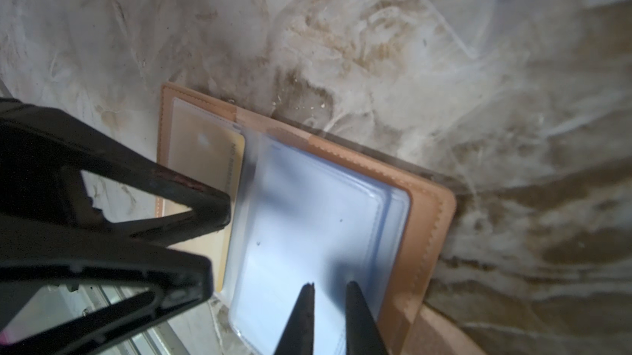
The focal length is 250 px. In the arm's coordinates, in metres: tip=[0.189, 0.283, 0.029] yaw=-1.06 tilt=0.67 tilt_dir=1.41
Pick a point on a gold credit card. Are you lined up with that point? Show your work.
Gold credit card: at (212, 163)
Where the gripper would land if lowered vertically: (337, 288)
Error right in the image ≈ -0.075 m
Error up in the image ≈ 0.043 m
Image right, in the arm's axes = (cos(yaw), sin(yaw)) = (cos(-1.06), sin(-1.06)) = (0.489, -0.872)
Image up, in the arm's axes = (-sin(yaw), cos(yaw)) = (0.872, 0.489)
Move = error right × image right + error up × image up = -0.075 × (0.489, -0.872) + 0.043 × (0.872, 0.489) = (0.001, 0.086) m
Goal = tip + move = (0.189, 0.283) + (0.001, 0.086) = (0.190, 0.369) m
Distance to move = √(0.001² + 0.086²) = 0.086 m
Lined up (within 0.02 m)? 0.086 ≥ 0.02, so no
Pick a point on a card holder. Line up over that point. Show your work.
Card holder: at (425, 241)
Where the gripper would land if lowered vertically: (337, 288)
Error right in the image ≈ 0.032 m
Error up in the image ≈ 0.024 m
Image right, in the arm's axes = (cos(yaw), sin(yaw)) = (cos(-1.06), sin(-1.06)) = (0.489, -0.872)
Image up, in the arm's axes = (-sin(yaw), cos(yaw)) = (0.872, 0.489)
Move = error right × image right + error up × image up = 0.032 × (0.489, -0.872) + 0.024 × (0.872, 0.489) = (0.037, -0.016) m
Goal = tip + move = (0.189, 0.283) + (0.037, -0.016) = (0.226, 0.267) m
Distance to move = √(0.037² + (-0.016)²) = 0.040 m
Lined up before moving (within 0.02 m)? 0.040 ≥ 0.02, so no
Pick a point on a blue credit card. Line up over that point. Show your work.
Blue credit card: at (318, 226)
Where the gripper would land if lowered vertically: (337, 288)
Error right in the image ≈ -0.009 m
Error up in the image ≈ 0.022 m
Image right, in the arm's axes = (cos(yaw), sin(yaw)) = (cos(-1.06), sin(-1.06)) = (0.489, -0.872)
Image up, in the arm's axes = (-sin(yaw), cos(yaw)) = (0.872, 0.489)
Move = error right × image right + error up × image up = -0.009 × (0.489, -0.872) + 0.022 × (0.872, 0.489) = (0.015, 0.019) m
Goal = tip + move = (0.189, 0.283) + (0.015, 0.019) = (0.204, 0.302) m
Distance to move = √(0.015² + 0.019²) = 0.024 m
Lined up before moving (within 0.02 m)? 0.024 ≥ 0.02, so no
